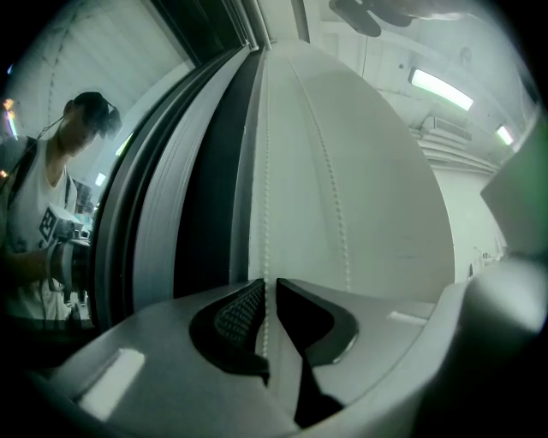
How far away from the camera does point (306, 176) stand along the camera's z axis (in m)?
0.137

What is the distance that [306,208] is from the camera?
131 millimetres

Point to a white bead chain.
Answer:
(266, 205)

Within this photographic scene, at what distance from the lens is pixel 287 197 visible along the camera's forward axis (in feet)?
0.440
